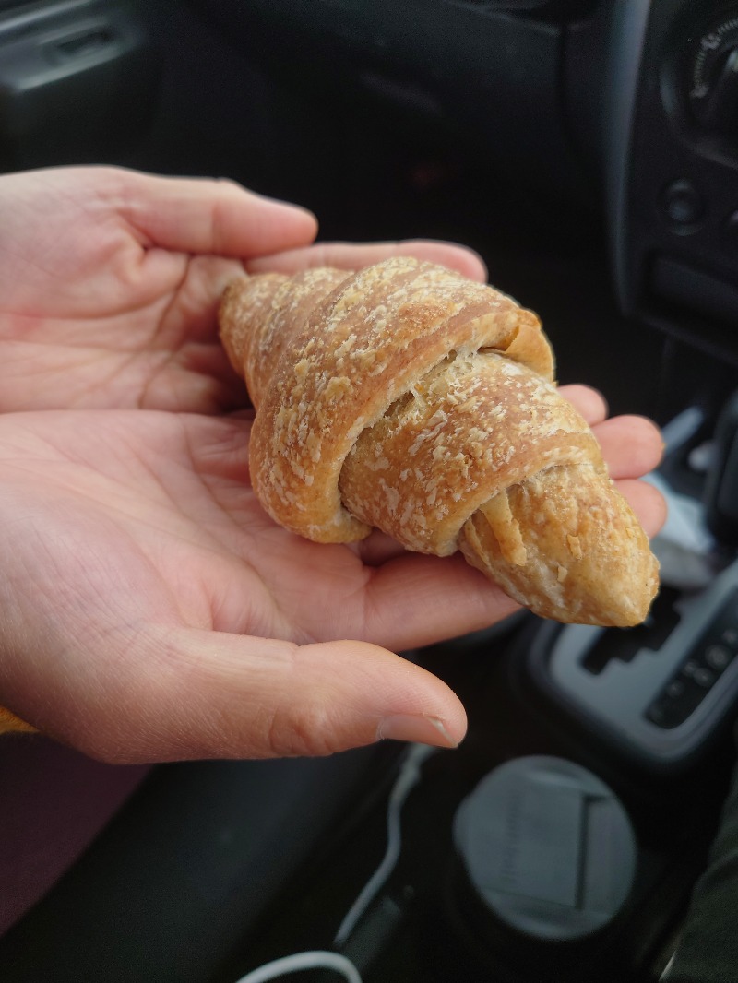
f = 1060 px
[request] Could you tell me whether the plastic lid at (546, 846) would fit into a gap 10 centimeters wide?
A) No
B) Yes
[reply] B) Yes
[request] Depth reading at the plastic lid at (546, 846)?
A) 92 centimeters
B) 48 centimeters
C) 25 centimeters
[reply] B) 48 centimeters
